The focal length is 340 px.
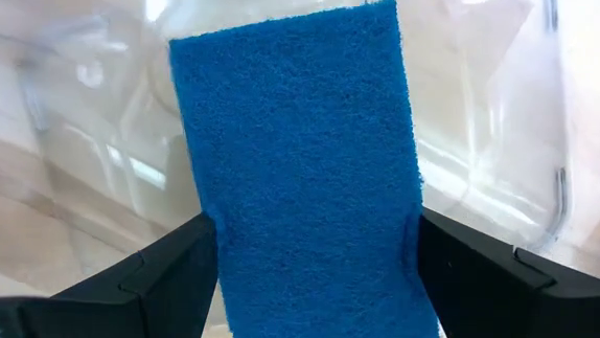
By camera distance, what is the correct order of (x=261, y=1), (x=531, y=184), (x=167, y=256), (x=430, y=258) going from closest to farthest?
(x=167, y=256), (x=430, y=258), (x=261, y=1), (x=531, y=184)

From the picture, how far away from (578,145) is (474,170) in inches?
1.91

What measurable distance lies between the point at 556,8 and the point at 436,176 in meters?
0.086

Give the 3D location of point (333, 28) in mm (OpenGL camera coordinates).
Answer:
(9, 37, -88)

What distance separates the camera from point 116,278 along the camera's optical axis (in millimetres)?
62

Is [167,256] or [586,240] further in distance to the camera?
[586,240]

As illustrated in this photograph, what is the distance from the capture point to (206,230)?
0.086 meters

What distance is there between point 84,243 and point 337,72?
13.8 cm

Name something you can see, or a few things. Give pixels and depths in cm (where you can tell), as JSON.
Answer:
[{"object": "blue sponge", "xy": [308, 170], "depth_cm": 9.3}, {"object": "clear plastic container", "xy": [502, 107]}]

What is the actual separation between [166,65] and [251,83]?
70 millimetres

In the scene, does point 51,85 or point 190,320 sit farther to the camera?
point 51,85

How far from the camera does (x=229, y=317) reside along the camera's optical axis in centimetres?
9.7

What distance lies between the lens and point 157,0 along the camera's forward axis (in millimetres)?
135

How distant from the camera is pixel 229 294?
0.096 meters

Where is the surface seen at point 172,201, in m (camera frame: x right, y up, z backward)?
(-0.057, -0.014, -0.151)

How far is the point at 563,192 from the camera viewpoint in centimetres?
16.0

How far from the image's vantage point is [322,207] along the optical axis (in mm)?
94

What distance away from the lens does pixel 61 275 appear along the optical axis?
15.4 cm
